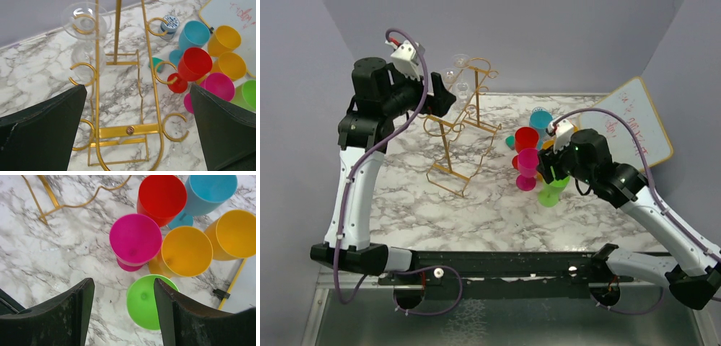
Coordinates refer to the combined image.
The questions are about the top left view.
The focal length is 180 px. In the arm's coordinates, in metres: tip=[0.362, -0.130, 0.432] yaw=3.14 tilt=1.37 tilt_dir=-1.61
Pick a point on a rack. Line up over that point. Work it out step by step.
Rack: pixel (130, 130)
Spot straight below the gripper: (119, 139)
Offset right in the image ≈ 0.003 m
Offset up in the image ≈ -0.021 m (measured in the arm's xy plane; from this camera angle, the point appears above the landing spot)
Image right, in the arm's axes = (cos(yaw), sin(yaw)) = (cos(3.14), sin(3.14)) = (-1.000, 0.002)
Image up, in the arm's axes = (-sin(yaw), cos(yaw)) = (-0.002, -1.000)
Move = offset right * image right + offset up * image up = 0.003 * (-1.000, 0.002) + (-0.021) * (-0.002, -1.000) = (-0.003, 0.021) m
Target = tip + move = (0.362, -0.130) + (-0.003, 0.021) = (0.359, -0.109) m
Distance to move = sqrt((-0.003)^2 + 0.021^2) = 0.021 m
Lined up before the move (within 0.02 m)? 0.021 >= 0.02, so no
